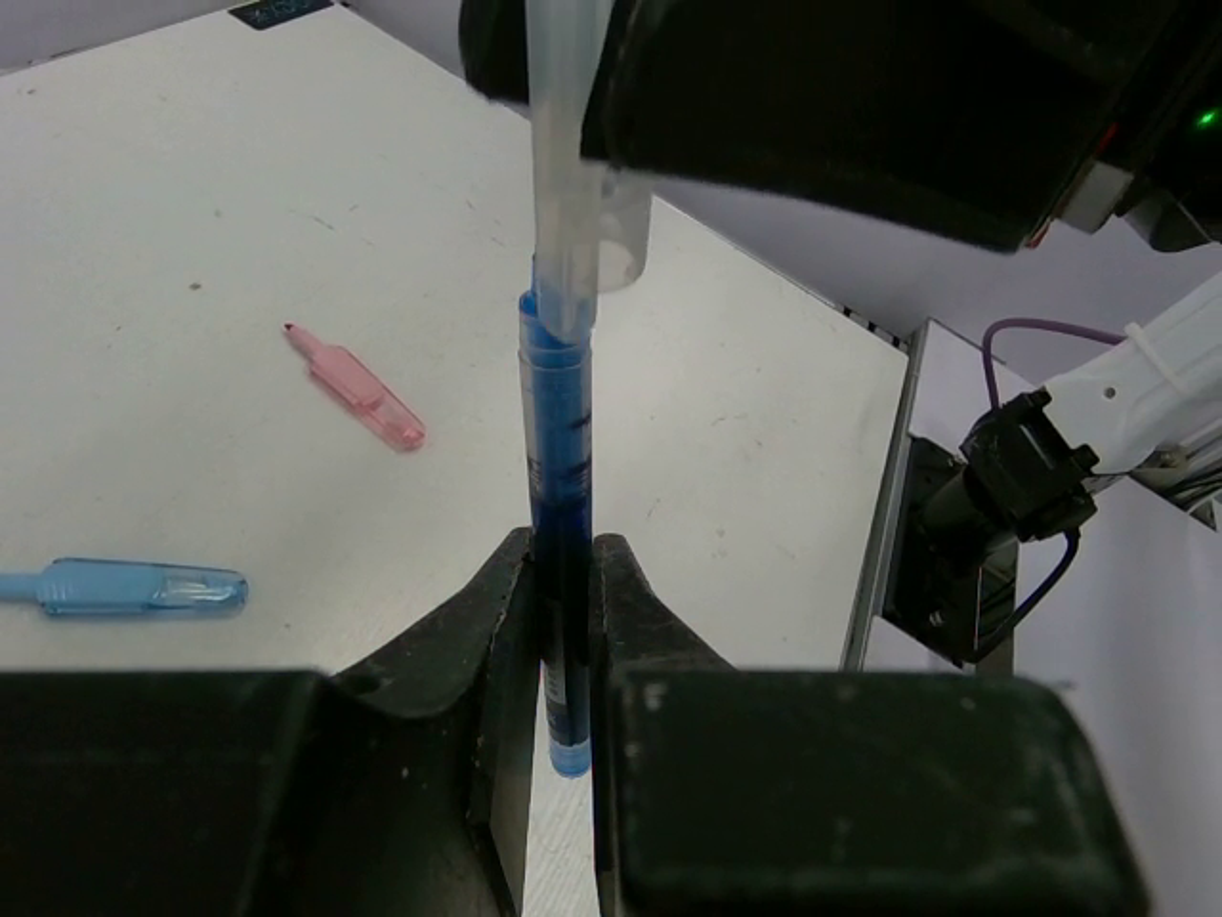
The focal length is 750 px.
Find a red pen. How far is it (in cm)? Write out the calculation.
Position in the image: (340, 373)
Edges: (287, 323), (419, 445)
Apparent span = √((419 - 287)² + (445 - 323)²) = 180 px
Actual span ≈ 11.8 cm
Distance = focal length · actual span / apparent span = 750 · 11.8 / 180 = 49.2 cm
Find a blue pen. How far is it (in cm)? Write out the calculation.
Position in the image: (79, 587)
Edges: (124, 562), (124, 616)
Apparent span = 616 - 562 = 54 px
Actual span ≈ 2.5 cm
Distance = focal length · actual span / apparent span = 750 · 2.5 / 54 = 34.7 cm
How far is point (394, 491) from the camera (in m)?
0.44
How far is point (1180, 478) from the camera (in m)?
0.74
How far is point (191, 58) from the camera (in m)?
0.60
